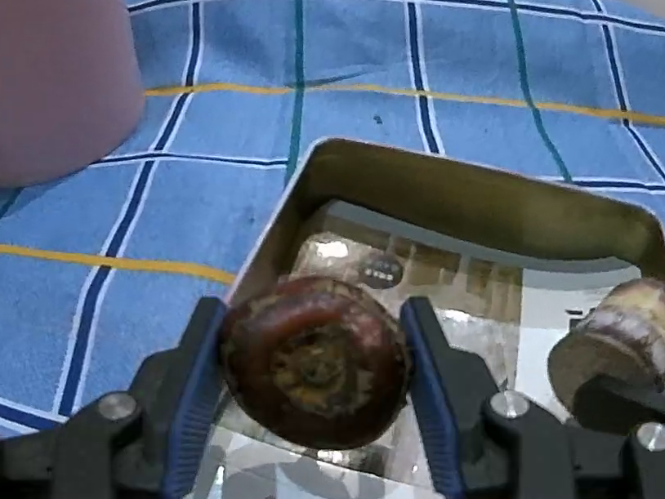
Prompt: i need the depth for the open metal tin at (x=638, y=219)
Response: 17.0cm

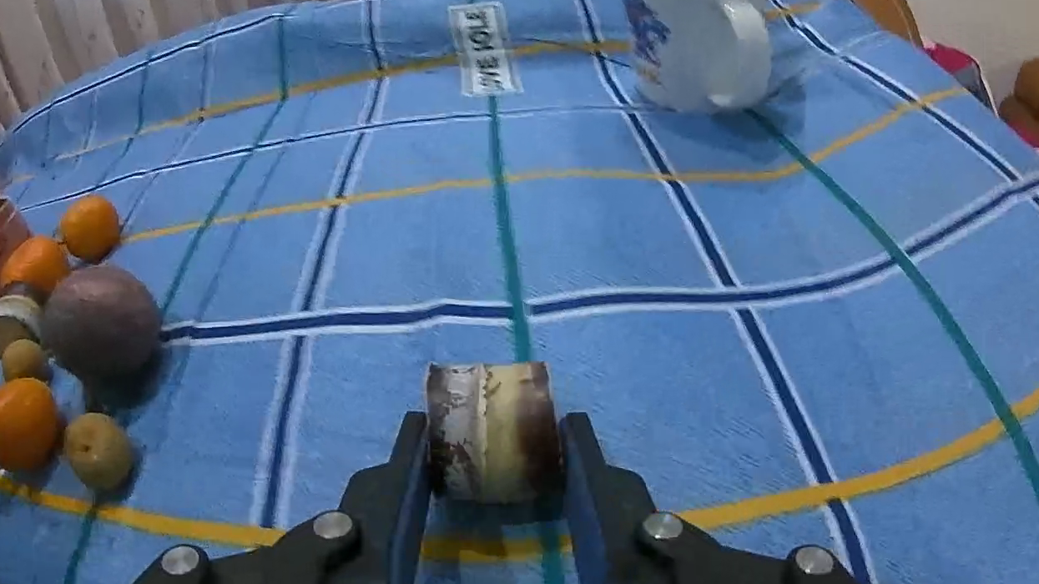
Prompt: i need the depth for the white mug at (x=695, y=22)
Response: 22.4cm

